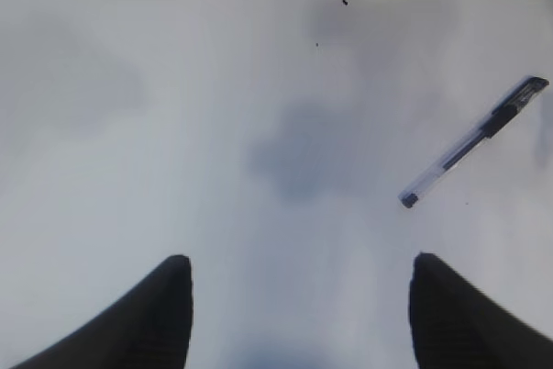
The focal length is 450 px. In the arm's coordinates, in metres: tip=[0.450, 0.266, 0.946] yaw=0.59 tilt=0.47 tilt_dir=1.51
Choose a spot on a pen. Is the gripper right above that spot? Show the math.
Pen: at (533, 85)
Going straight down, the gripper lands at: (217, 217)
Error right in the image ≈ 0.237 m
Error up in the image ≈ 0.097 m
Image right, in the arm's axes = (cos(yaw), sin(yaw)) = (cos(0.59), sin(0.59)) = (0.831, 0.556)
Image up, in the arm's axes = (-sin(yaw), cos(yaw)) = (-0.556, 0.831)
Move = error right * image right + error up * image up = 0.237 * (0.831, 0.556) + 0.097 * (-0.556, 0.831) = (0.143, 0.212) m
New position = tip + move = (0.450, 0.266) + (0.143, 0.212) = (0.593, 0.478) m
Distance to move = sqrt(0.143^2 + 0.212^2) = 0.256 m
Lined up (within 0.02 m)? 0.256 >= 0.02, so no
